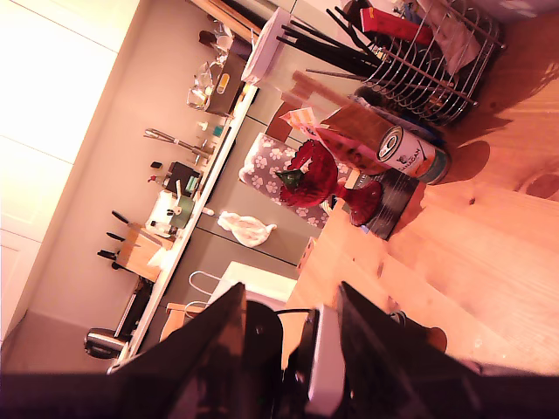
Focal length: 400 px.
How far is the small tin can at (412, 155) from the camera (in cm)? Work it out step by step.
Physical size ≈ 10.0 cm
Endpoints: (381, 139), (446, 172)
Apparent size = √((446 − 381)² + (172 − 139)²) = 73 px
Distance from the camera = focal length × physical size ÷ apparent size = 400 × 10.0 ÷ 73 = 54.8 cm
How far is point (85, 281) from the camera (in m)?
2.33
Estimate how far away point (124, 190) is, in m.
2.28
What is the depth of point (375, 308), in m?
0.11
